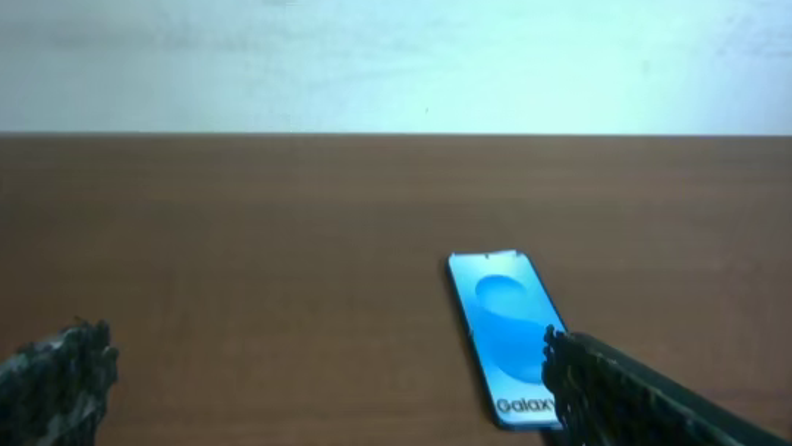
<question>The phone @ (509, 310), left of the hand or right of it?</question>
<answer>right</answer>
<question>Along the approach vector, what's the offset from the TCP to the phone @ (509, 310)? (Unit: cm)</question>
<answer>22.4</answer>
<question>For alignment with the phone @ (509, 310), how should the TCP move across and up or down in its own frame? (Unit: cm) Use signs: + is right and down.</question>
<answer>13.5, 18.3</answer>
